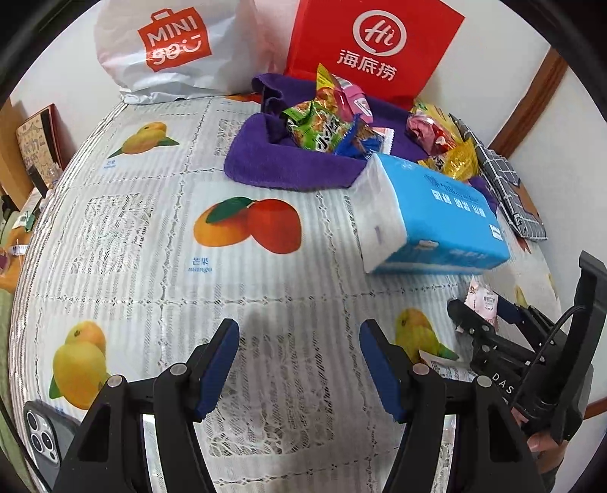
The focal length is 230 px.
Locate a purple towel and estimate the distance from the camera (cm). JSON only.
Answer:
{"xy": [288, 167], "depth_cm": 17.6}

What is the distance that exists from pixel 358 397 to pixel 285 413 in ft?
0.155

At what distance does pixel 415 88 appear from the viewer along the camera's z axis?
274mm

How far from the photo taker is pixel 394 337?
156 millimetres

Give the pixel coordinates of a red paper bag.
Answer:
(375, 49)

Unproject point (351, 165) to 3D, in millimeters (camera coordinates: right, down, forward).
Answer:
(44, -84, 183)

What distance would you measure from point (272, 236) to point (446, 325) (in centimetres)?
16.7

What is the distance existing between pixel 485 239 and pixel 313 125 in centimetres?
18.5

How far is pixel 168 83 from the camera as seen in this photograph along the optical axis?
8.30 inches

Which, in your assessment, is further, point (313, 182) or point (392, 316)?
point (313, 182)

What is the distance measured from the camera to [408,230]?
13.0 centimetres

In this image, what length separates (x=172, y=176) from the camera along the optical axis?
0.580 ft

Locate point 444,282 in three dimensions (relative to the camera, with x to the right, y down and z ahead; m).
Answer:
(0.138, 0.018, 0.191)

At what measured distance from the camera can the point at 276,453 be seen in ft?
0.330

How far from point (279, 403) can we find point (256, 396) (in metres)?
0.014

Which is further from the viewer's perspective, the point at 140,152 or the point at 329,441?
the point at 140,152

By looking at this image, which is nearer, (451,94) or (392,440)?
(392,440)

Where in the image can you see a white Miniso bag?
(170, 49)

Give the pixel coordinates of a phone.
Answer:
[41,435]

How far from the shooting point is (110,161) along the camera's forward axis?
170mm

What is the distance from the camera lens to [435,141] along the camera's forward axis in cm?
26.7
